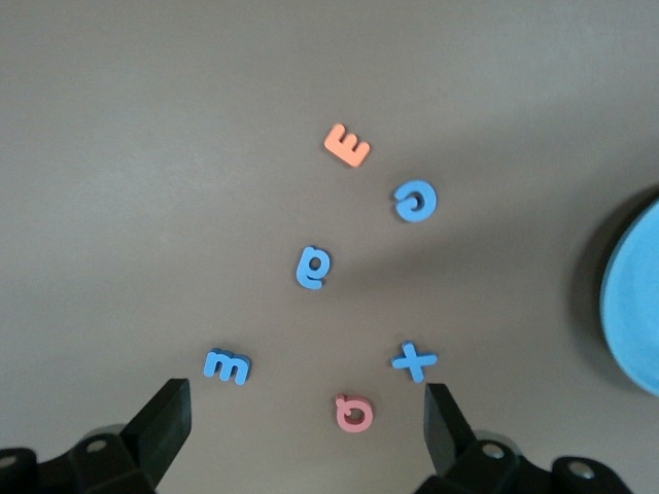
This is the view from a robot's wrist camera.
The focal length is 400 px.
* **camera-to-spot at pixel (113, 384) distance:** 35.0 cm
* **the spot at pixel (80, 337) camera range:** 34.0 cm
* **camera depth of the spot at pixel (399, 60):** 29.9 cm
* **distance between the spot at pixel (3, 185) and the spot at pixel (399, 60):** 32.3 cm
